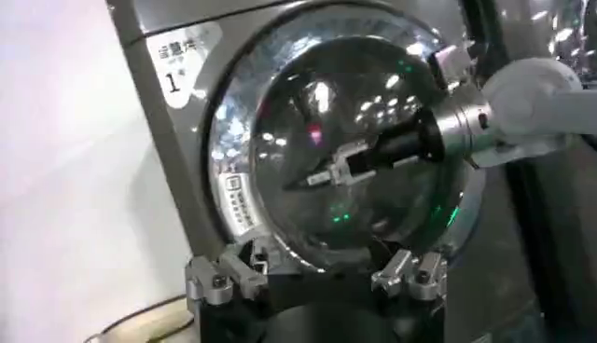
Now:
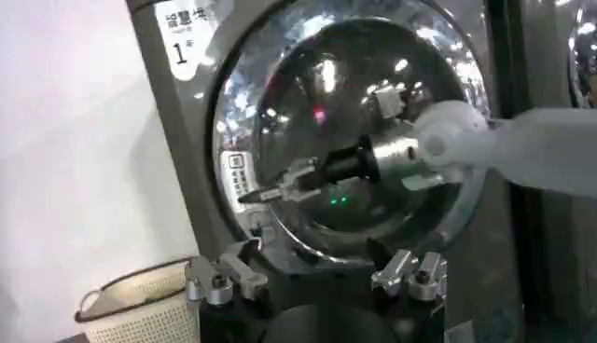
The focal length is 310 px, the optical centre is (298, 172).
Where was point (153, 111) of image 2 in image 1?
[150, 145]
